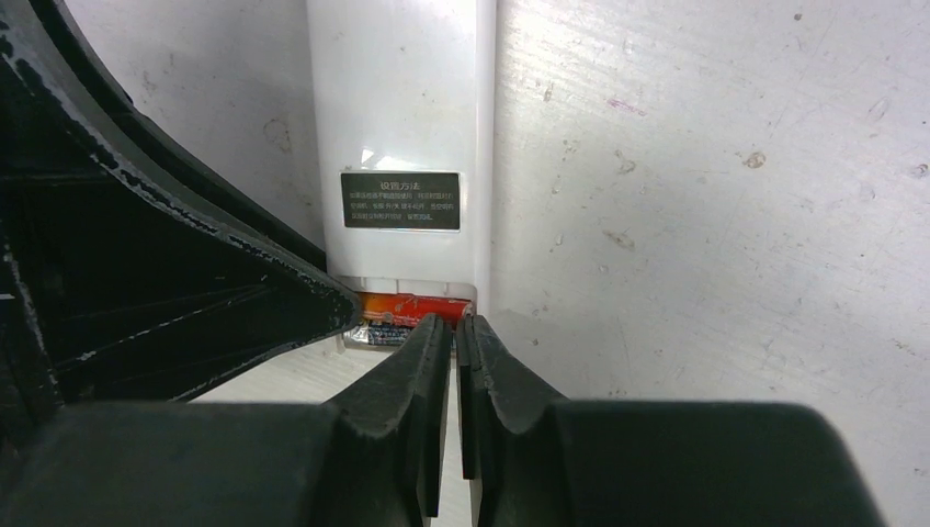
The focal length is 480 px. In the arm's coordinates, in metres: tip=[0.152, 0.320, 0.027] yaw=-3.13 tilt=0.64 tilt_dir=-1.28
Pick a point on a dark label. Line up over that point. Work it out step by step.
Dark label: at (392, 200)
Going straight down, the gripper lands at: (455, 315)
Offset right in the image ≈ -0.019 m
Offset up in the image ≈ 0.037 m
Image right, in the arm's axes = (cos(yaw), sin(yaw)) = (cos(-3.13), sin(-3.13)) = (-1.000, -0.012)
Image up, in the arm's axes = (-sin(yaw), cos(yaw)) = (0.012, -1.000)
Move = offset right × image right + offset up × image up = -0.019 × (-1.000, -0.012) + 0.037 × (0.012, -1.000) = (0.019, -0.037) m
Goal = tip + move = (0.152, 0.320) + (0.019, -0.037) = (0.171, 0.283) m
Length of the move = √(0.019² + (-0.037)²) = 0.042 m
Already lined up (within 0.02 m)? 0.042 ≥ 0.02, so no
